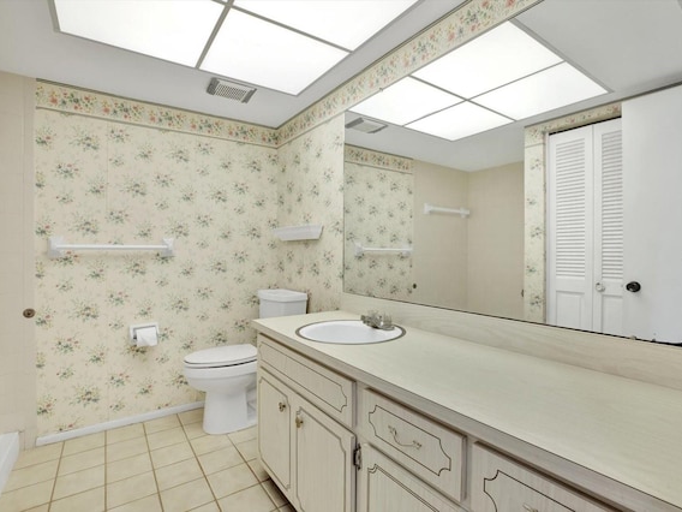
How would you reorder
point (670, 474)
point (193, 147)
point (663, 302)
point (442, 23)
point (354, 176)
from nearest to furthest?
1. point (670, 474)
2. point (663, 302)
3. point (442, 23)
4. point (354, 176)
5. point (193, 147)

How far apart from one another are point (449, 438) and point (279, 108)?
234 cm

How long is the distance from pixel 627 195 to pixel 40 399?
3.04 m

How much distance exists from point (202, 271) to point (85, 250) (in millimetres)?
713

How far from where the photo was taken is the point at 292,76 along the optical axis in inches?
79.0

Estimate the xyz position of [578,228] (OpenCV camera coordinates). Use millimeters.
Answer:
(759, -87, 1133)

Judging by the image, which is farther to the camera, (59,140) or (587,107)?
(59,140)

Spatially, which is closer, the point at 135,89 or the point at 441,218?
the point at 441,218

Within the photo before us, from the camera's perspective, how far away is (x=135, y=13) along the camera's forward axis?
4.92 feet

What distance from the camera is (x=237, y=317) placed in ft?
9.20

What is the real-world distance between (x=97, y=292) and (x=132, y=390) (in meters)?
0.70

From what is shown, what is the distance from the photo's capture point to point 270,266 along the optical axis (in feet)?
9.67

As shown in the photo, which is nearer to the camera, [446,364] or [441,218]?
[446,364]

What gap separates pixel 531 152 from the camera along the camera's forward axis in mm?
1262

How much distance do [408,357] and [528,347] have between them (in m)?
0.42

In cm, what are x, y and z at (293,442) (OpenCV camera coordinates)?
(-19, 76, 146)

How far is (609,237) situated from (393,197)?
1015mm

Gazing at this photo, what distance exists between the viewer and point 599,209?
1082mm

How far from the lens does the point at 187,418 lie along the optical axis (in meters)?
2.49

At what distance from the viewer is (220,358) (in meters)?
2.27

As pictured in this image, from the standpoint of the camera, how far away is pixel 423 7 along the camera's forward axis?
1.48 meters

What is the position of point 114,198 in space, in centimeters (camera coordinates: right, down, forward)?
(-148, -37, 235)

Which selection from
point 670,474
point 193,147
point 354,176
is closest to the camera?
point 670,474
